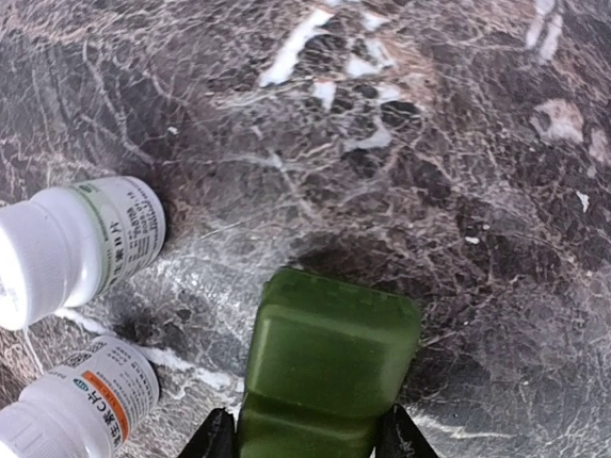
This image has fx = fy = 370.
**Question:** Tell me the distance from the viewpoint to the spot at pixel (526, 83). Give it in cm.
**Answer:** 7.8

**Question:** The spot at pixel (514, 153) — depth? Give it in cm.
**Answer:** 8.2

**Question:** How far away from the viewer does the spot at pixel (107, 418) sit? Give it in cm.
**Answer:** 8.2

